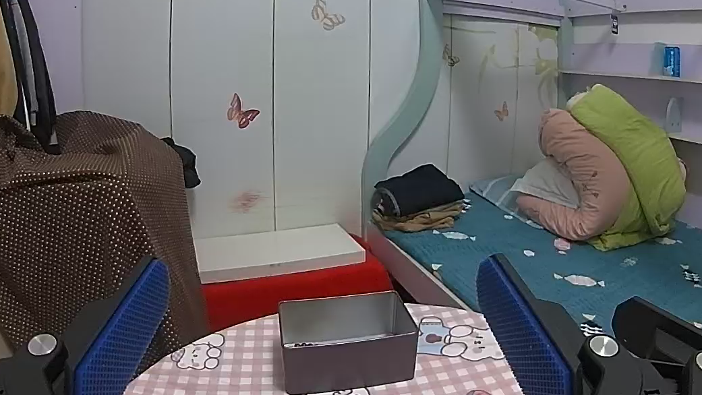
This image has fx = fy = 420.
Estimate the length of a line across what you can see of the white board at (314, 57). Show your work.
Physical span: about 39.3 cm
Edge pixels: (274, 57), (368, 57)
Span in the image = 368 - 274 = 94 px
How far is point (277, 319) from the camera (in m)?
0.543
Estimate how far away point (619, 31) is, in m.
1.630
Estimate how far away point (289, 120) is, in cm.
167.7
